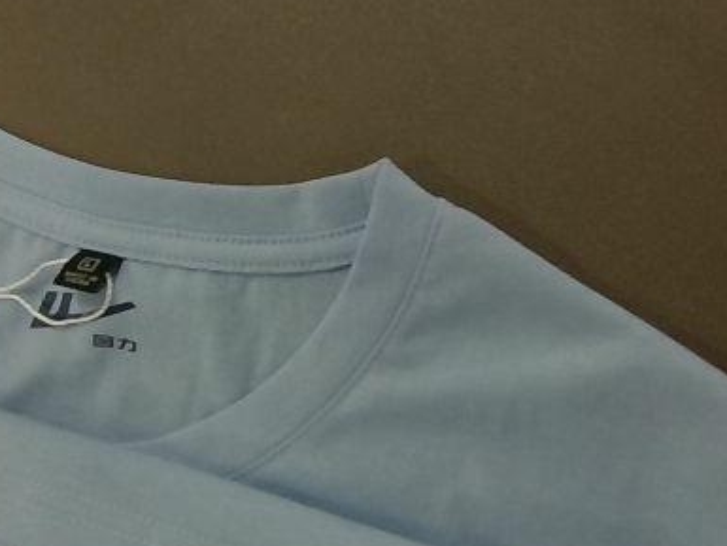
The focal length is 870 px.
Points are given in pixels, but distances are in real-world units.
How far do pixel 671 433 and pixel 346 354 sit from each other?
0.09m

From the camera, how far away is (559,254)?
22.5 cm

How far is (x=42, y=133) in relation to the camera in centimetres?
27.0

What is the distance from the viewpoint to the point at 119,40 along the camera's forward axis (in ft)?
0.87

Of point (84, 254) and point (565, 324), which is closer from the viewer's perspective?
point (565, 324)

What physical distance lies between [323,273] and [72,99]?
98 millimetres

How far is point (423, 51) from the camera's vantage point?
238mm

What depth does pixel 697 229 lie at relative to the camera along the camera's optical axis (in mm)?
215

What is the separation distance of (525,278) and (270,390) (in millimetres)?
77

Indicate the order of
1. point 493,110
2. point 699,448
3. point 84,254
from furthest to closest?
point 84,254 > point 493,110 > point 699,448

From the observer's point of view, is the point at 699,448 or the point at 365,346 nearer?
the point at 699,448

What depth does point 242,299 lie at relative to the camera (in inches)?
9.80

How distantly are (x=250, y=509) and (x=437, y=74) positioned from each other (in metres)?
0.13

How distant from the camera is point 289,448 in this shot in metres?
0.24

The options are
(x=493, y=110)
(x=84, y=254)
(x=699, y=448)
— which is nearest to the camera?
(x=699, y=448)

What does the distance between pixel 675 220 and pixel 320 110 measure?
100 mm

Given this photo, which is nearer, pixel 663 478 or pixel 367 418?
pixel 663 478

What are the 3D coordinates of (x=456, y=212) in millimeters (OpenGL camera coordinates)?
(25, 16, -233)

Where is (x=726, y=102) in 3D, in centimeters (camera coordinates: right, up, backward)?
(9.0, 4.2, -21.5)

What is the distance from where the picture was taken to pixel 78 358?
26.1 centimetres

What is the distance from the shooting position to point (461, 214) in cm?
23.2

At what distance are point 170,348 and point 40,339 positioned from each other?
0.143ft

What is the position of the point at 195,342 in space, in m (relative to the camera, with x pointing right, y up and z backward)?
(-0.048, -0.020, -0.252)
